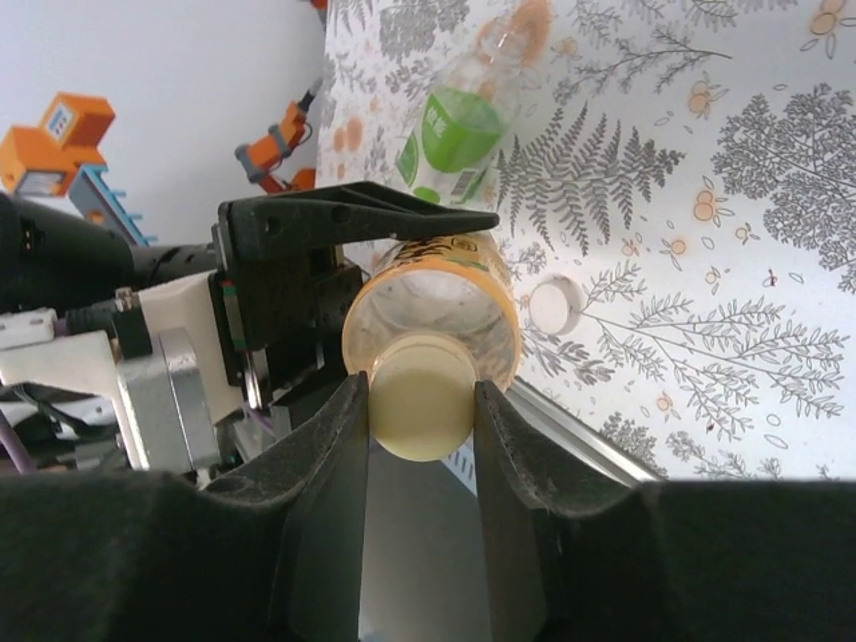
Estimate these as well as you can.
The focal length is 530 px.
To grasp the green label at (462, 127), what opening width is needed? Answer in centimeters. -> 5.8 cm.
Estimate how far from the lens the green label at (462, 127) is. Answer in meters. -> 0.383 m.
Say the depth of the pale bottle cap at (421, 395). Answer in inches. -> 5.4 in.
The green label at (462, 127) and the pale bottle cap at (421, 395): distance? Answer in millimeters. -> 293 mm.
